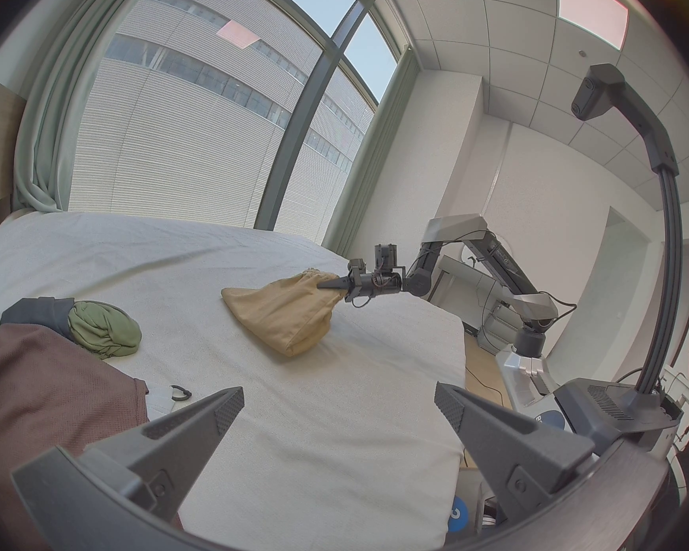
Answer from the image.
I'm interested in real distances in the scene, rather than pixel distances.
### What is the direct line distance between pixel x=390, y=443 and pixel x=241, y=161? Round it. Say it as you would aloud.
One hundred sixty-one centimetres.

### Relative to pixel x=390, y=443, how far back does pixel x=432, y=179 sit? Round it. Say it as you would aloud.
One hundred seventy-three centimetres.

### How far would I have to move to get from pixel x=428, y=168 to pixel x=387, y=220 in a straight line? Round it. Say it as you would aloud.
Seventy-four centimetres.

